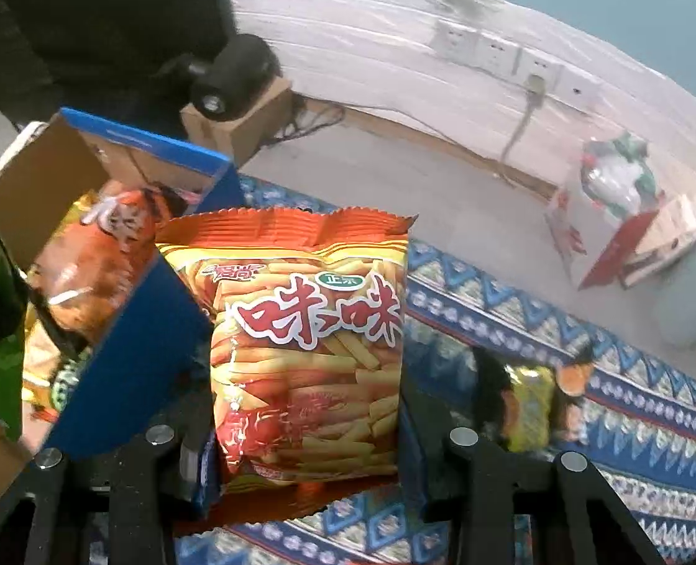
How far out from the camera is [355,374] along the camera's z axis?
0.091m

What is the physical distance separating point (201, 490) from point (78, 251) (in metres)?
0.209

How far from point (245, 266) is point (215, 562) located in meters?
0.235

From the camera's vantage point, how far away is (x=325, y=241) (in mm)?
108

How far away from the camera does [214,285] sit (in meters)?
0.094

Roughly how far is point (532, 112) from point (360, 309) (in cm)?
76.5

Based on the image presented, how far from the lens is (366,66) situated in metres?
0.756

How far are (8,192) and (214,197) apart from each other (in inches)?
9.27

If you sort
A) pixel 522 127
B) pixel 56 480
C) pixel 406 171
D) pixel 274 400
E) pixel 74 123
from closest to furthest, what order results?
pixel 56 480, pixel 274 400, pixel 74 123, pixel 522 127, pixel 406 171

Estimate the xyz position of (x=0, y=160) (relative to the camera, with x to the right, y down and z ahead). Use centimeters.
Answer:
(-53.1, -18.6, 38.8)

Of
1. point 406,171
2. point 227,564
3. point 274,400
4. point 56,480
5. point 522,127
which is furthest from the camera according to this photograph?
point 406,171

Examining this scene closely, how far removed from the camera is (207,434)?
77 mm

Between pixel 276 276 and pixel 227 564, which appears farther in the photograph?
pixel 227 564

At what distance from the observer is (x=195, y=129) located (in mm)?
809

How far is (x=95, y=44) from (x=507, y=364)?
2.564 feet

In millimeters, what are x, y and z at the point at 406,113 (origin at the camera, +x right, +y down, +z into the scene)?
(142, -391, 829)

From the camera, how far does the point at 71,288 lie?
19.8 cm

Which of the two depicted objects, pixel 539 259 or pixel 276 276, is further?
pixel 539 259

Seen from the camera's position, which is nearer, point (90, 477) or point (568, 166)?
point (90, 477)

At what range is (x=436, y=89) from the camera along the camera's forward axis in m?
0.733

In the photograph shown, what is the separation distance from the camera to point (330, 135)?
893mm

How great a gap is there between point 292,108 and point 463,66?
0.455 metres

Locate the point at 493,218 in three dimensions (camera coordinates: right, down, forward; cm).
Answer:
(31.8, -13.5, 78.8)
